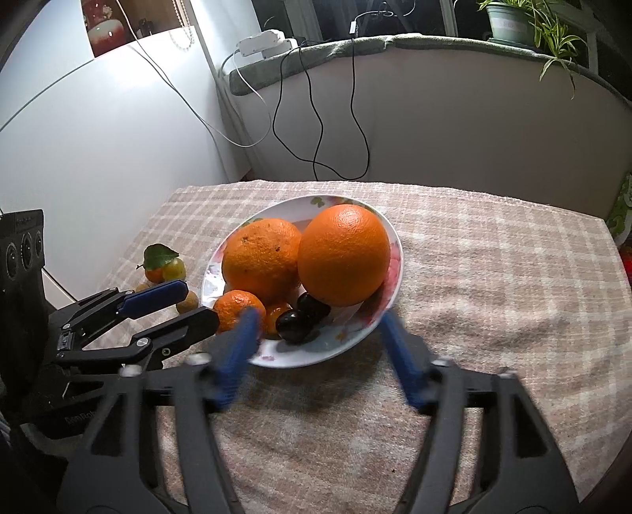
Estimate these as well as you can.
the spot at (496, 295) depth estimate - 16 cm
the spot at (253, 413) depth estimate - 15 cm
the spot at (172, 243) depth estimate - 33 cm
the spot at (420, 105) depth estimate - 42 cm
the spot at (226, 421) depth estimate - 14 cm
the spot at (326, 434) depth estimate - 13 cm
